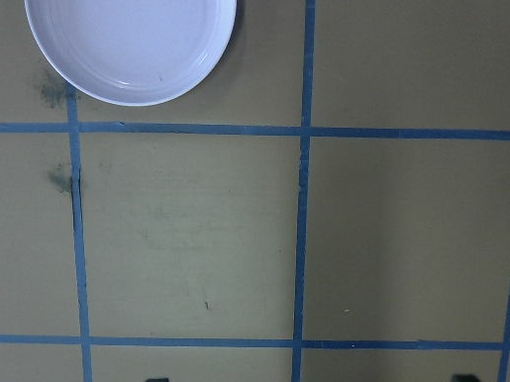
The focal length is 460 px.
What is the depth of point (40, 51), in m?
0.462
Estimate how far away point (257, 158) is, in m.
0.485
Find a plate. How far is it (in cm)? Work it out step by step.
Location: (133, 44)
Edge pixels: (39, 45), (226, 45)
Apparent span = 226 − 39 = 187 px
True span ≈ 17.8 cm
Depth = focal length × true span / apparent span = 460 × 17.8 / 187 = 43.8 cm
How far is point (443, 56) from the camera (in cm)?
46.6
